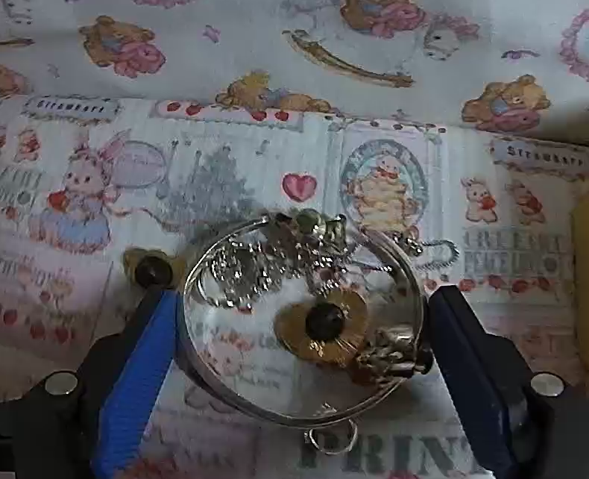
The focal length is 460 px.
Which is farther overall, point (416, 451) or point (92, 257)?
point (92, 257)

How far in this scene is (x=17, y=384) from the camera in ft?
0.381

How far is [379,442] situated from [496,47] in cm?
11.5

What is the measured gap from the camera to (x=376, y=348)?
122 millimetres

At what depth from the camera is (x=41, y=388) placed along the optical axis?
7.5 centimetres

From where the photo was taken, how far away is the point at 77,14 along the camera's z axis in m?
0.118

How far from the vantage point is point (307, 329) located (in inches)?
4.95

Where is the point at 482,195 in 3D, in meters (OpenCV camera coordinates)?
(0.061, -0.013, 0.139)

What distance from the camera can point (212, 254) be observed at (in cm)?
13.5

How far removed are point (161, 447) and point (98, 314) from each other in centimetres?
4.3

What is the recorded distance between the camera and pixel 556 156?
0.143m

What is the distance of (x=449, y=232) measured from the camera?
0.446 ft

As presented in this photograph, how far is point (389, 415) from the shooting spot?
117mm

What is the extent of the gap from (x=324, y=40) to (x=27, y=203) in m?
0.113

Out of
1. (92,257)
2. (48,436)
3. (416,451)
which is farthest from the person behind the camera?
(92,257)

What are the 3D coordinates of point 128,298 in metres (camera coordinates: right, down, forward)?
(-0.049, 0.018, 0.130)

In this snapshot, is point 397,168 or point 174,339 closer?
point 174,339

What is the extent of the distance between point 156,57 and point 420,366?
12.5cm

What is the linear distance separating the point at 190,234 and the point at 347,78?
0.226ft

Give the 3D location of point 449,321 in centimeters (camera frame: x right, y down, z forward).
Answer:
(3.6, 2.0, 10.1)

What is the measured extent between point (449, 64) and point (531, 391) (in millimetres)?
95

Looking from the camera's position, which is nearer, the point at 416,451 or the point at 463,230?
the point at 416,451

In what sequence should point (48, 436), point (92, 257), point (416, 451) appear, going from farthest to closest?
point (92, 257), point (416, 451), point (48, 436)
